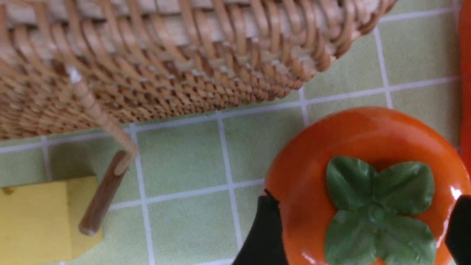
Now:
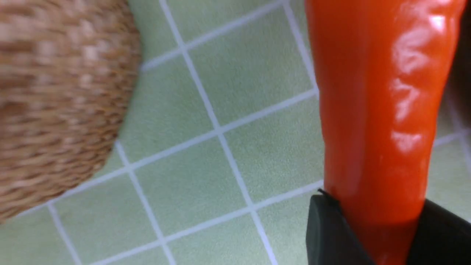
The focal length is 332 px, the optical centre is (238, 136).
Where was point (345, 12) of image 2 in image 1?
out of view
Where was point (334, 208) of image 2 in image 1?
on the gripper
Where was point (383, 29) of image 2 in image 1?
out of view
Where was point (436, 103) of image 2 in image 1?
out of view
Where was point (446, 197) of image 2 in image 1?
out of view
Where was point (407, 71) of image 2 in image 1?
out of view
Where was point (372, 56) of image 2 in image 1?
out of view
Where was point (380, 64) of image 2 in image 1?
out of view
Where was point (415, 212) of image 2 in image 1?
on the gripper
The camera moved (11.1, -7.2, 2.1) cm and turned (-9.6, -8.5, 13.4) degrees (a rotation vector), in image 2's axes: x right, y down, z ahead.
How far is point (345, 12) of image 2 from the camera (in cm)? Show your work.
Match in image 1: out of view, so can't triangulate
Depth by eye ≈ 7.0 cm
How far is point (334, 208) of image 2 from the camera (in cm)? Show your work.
Match in image 1: it moves with the camera, so can't triangulate
Depth by eye ≈ 10.0 cm
